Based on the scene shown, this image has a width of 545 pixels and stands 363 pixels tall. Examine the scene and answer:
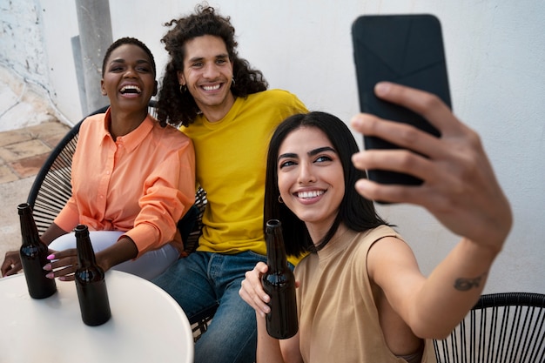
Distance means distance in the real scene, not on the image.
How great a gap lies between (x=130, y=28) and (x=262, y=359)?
3.12 meters

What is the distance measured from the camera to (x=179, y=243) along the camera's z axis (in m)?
2.12

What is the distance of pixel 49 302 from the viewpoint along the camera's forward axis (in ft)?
4.98

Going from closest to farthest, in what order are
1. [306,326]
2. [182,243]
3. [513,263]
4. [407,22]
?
[407,22] → [306,326] → [513,263] → [182,243]

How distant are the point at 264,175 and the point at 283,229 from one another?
17.4 inches

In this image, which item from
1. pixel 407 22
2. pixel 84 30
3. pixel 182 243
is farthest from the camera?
pixel 84 30

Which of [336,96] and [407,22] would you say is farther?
[336,96]

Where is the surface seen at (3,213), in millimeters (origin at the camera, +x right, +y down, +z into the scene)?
(-2003, 240, 3693)

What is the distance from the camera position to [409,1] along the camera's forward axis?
182 centimetres

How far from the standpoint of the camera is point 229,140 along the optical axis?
6.61 feet

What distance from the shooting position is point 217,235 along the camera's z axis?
2033 mm

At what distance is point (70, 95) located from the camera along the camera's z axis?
5133 millimetres

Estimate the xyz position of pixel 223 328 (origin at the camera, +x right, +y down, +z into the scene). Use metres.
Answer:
(-0.16, 0.49, 1.64)

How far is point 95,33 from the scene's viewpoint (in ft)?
10.4

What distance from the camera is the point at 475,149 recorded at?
0.62 metres

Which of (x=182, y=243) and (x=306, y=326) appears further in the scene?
(x=182, y=243)

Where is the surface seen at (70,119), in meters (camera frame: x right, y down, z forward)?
(-2.16, -0.66, 5.31)

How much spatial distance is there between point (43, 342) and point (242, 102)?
1179 millimetres

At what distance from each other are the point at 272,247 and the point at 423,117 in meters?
0.66

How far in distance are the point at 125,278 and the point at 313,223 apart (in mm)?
665

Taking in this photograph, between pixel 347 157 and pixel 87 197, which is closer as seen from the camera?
pixel 347 157

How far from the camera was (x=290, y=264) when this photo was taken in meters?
1.85

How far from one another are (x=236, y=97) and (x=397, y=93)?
5.07 feet
